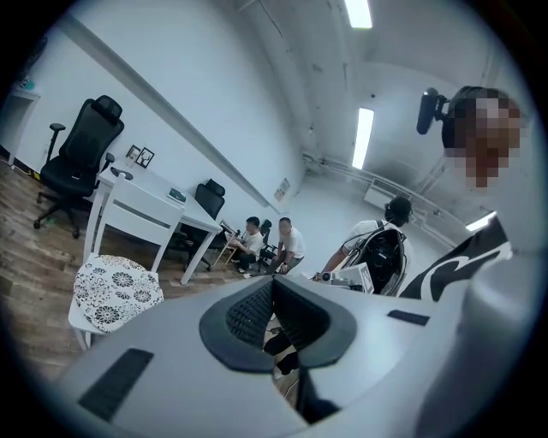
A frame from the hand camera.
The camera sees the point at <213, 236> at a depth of 117 cm.
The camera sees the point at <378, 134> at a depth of 164 cm.
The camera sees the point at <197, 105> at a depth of 111 cm.
